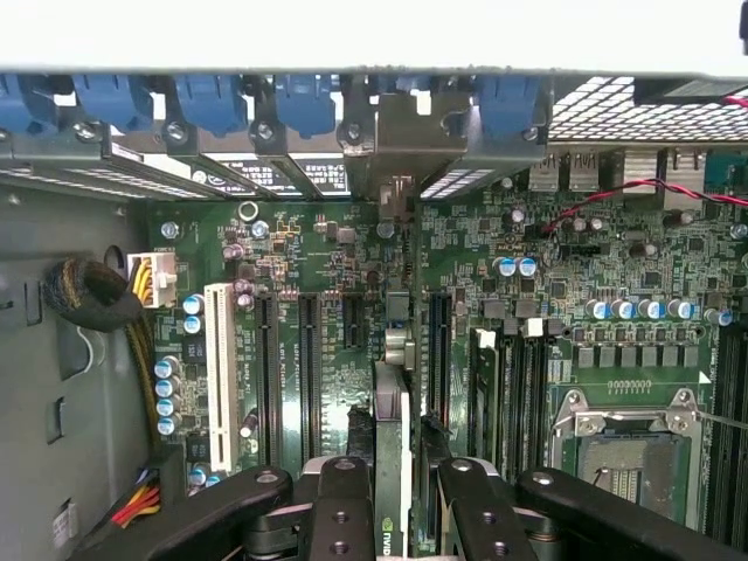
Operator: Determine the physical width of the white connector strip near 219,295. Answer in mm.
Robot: 13 mm.
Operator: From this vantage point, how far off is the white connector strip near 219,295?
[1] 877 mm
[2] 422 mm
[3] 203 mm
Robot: [3]
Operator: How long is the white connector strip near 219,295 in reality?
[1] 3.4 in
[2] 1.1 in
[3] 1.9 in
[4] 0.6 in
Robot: [1]
